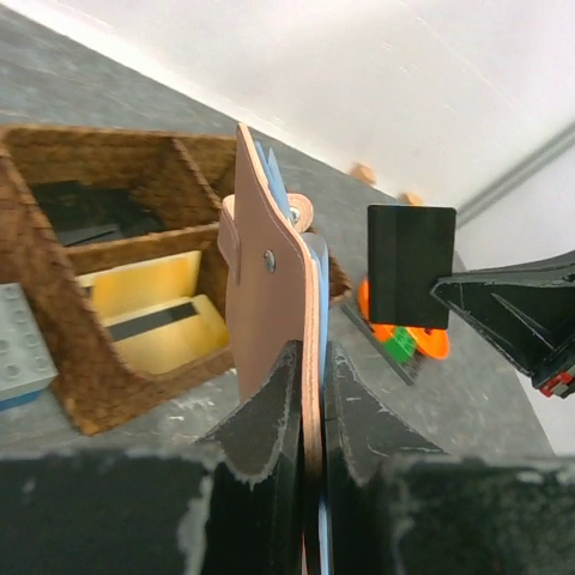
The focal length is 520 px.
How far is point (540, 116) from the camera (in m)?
0.872
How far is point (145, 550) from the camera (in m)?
0.031
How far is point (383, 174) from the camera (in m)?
0.892
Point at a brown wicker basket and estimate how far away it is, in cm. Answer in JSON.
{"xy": [146, 162], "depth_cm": 44.3}
